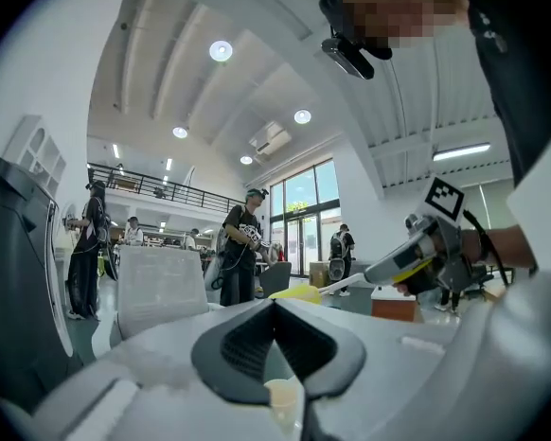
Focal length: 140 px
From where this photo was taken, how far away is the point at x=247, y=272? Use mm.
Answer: 1366 mm
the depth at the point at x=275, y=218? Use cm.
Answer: 624 cm
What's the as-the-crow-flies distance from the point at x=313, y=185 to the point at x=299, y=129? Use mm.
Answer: 2228 mm
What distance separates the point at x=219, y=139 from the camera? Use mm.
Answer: 5362 mm
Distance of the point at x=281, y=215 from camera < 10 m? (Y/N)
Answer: Y
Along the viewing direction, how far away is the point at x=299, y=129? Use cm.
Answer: 485 cm
